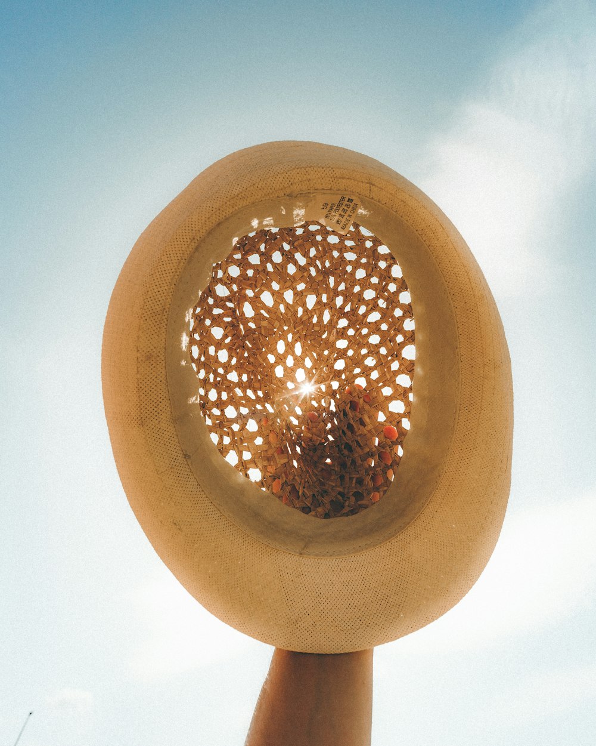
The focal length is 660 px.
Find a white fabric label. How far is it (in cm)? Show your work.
Pixel: (334, 211)
Endpoints: (306, 209), (357, 212)
Span in pixels = sqrt((357 - 306)^2 + (212 - 209)^2) = 51 px
Real span ≈ 2.9 cm
Depth = focal length * real span / span in pixels = 660 * 2.9 / 51 = 37.5 cm
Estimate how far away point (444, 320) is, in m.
0.383
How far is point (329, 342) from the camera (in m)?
0.458
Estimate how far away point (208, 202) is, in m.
0.347
